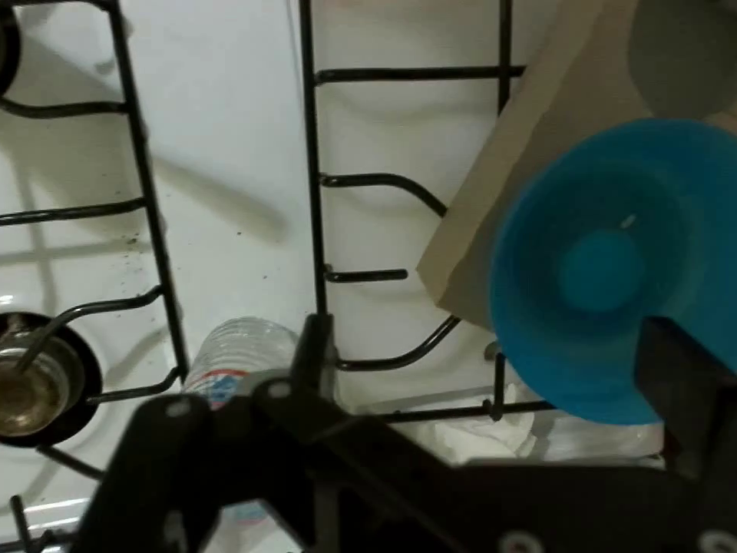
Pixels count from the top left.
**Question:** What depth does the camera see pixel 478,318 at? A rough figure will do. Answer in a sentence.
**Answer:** It's 272 mm away.

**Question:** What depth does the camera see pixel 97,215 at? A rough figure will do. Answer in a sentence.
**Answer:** It's 357 mm away.

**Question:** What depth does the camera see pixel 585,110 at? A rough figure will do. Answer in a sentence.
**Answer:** It's 251 mm away.

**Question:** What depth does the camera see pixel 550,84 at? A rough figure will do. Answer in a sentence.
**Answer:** It's 260 mm away.

